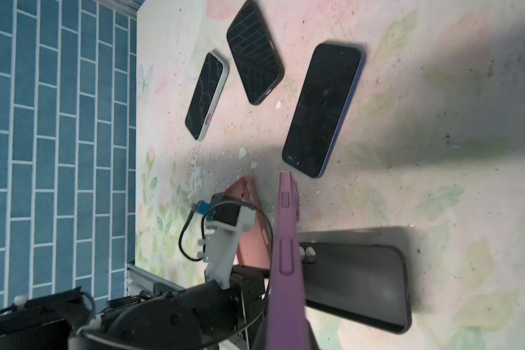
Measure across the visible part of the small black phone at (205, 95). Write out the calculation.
True size ≈ 14.9 cm
Edges: (192, 135), (219, 57)
Size in the image = sqrt((219 - 192)^2 + (135 - 57)^2) = 83 px
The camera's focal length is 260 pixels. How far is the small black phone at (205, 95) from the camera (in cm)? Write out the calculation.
Depth = focal length * true size / size in the image = 260 * 14.9 / 83 = 46.7 cm
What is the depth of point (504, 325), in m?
0.207
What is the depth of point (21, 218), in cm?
60.5
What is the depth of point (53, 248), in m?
0.646
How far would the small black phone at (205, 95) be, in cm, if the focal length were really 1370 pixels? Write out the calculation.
Depth = focal length * true size / size in the image = 1370 * 14.9 / 83 = 245.9 cm
